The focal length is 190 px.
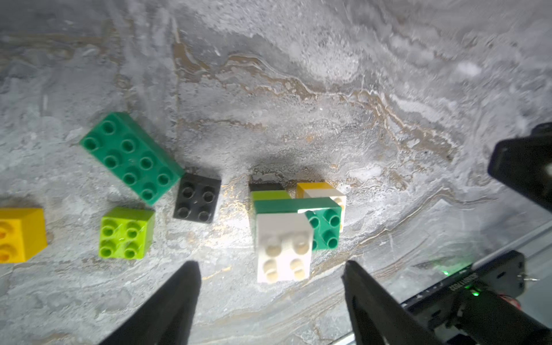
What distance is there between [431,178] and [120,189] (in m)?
0.318

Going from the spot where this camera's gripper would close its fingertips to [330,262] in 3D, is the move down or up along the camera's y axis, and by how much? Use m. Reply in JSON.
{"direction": "down", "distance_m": 0.053}

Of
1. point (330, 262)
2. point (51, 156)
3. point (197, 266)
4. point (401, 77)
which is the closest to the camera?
point (197, 266)

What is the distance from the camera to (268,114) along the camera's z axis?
17.4 centimetres

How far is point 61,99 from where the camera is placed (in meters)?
0.143

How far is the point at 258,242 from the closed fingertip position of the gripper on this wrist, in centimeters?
1.9

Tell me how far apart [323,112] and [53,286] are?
278mm

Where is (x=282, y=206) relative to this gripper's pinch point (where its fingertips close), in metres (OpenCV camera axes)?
(0.007, -0.023, 0.041)

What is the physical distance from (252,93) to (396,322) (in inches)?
6.25

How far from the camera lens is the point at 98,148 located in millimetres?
135

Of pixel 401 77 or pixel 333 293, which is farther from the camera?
pixel 333 293

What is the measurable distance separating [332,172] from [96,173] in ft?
0.683

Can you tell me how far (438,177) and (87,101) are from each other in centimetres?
34.6

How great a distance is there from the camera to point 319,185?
0.187 m

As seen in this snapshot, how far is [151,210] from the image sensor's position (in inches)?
6.76

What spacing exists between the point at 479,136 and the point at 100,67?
378mm

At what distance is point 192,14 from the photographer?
147 millimetres

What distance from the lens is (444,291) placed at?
26.2 centimetres

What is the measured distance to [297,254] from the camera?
111 millimetres

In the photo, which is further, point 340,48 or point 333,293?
point 333,293

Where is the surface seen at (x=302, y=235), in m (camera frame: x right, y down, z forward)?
(0.017, 0.038, 0.110)

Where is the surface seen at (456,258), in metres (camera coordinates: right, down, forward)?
(0.247, 0.117, 0.259)

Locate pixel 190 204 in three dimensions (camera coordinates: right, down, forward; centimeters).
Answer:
(-6.6, 3.0, 15.7)

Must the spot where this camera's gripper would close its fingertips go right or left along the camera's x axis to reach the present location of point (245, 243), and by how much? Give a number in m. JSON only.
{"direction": "left", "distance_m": 0.027}

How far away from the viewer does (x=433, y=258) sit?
0.824 ft

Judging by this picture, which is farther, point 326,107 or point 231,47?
point 326,107

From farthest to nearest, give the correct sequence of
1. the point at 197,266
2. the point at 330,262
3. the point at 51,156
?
the point at 330,262 → the point at 51,156 → the point at 197,266
